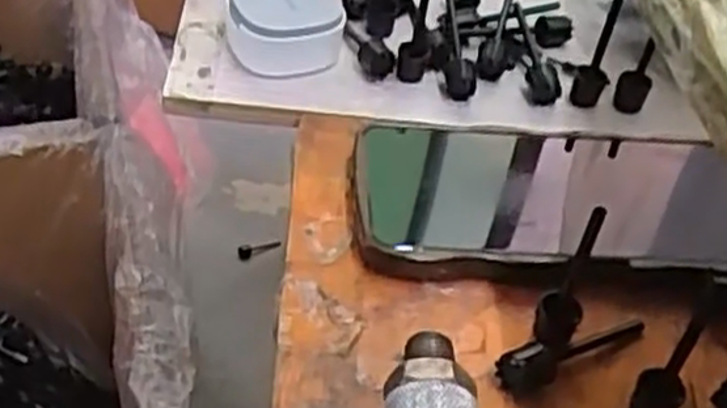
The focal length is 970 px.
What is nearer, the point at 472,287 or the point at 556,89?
the point at 472,287

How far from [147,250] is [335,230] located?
1.155ft

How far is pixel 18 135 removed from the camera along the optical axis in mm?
782

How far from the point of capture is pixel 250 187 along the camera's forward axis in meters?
1.395

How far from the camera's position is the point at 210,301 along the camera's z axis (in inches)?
50.57

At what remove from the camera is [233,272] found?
4.288 feet

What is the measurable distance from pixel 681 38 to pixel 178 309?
1.595ft

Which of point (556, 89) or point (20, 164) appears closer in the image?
point (556, 89)

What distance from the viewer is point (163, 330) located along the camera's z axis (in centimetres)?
66.4

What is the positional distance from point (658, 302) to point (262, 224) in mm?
974

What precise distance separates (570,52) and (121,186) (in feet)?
1.296

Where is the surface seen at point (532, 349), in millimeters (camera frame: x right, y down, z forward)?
(58, 50, 342)

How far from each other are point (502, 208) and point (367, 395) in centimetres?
17.3

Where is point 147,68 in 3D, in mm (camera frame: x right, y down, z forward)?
(-251, -157, 1101)

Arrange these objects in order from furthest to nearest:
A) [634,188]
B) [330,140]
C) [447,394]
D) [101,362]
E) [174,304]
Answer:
1. [101,362]
2. [174,304]
3. [634,188]
4. [330,140]
5. [447,394]

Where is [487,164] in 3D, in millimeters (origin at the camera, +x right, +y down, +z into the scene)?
(57, -19, 450)

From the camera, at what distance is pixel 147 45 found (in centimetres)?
109.6

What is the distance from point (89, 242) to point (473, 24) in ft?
1.585

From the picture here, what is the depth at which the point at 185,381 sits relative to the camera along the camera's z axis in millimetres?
630

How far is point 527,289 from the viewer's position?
37.6cm

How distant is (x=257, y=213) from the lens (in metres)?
1.336

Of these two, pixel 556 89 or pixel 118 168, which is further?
pixel 118 168

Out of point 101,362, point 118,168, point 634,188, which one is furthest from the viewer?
point 101,362
